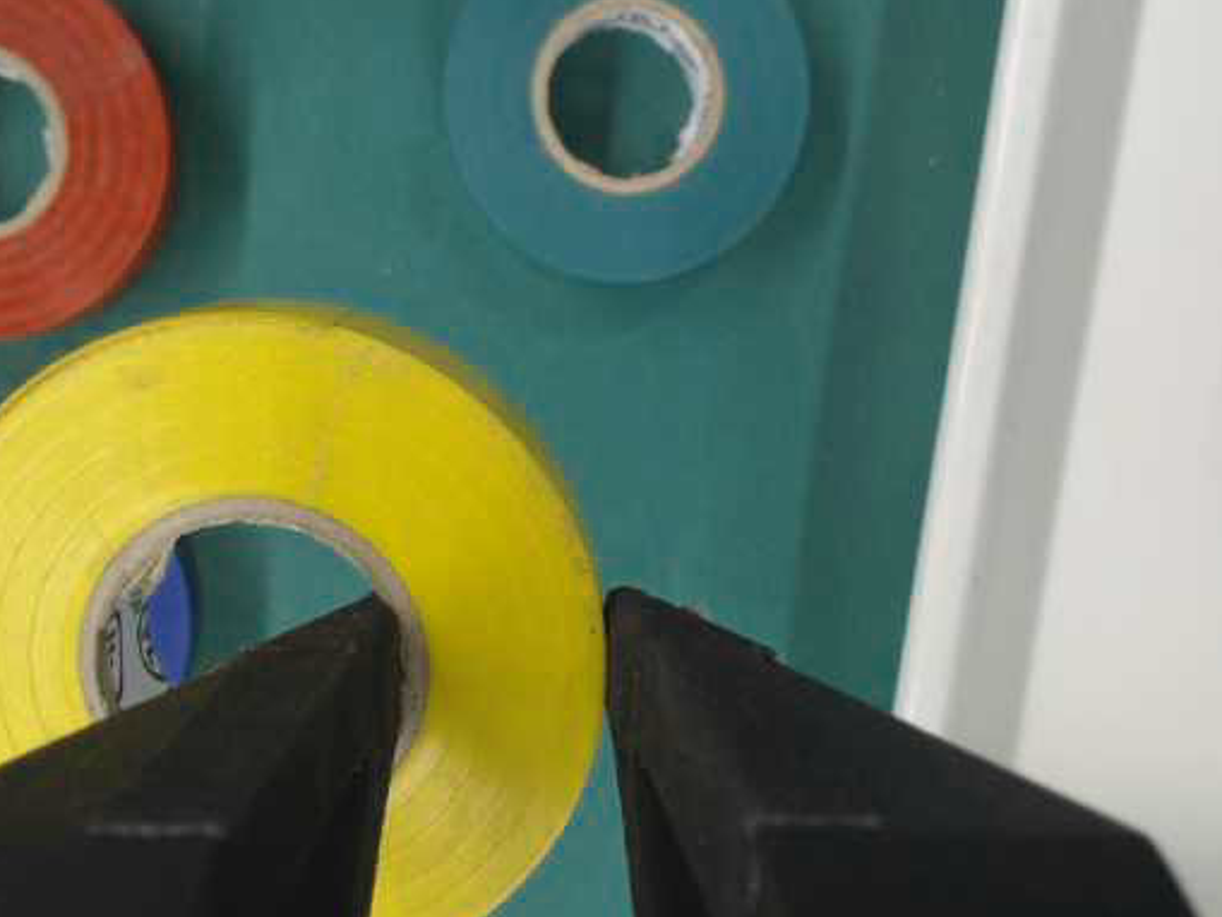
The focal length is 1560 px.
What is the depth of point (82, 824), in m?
0.089
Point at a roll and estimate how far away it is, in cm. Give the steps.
Pixel: (618, 231)
Opposite edges: (450, 132), (803, 132)
Apparent size = 803 - 450 = 353 px
Physical size ~ 6.7 cm
Depth = focal length * physical size / apparent size = 1560 * 6.7 / 353 = 29.6 cm
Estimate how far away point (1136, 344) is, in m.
0.323
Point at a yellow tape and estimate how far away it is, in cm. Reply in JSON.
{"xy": [320, 414], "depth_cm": 14.2}
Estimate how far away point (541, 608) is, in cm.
14.8
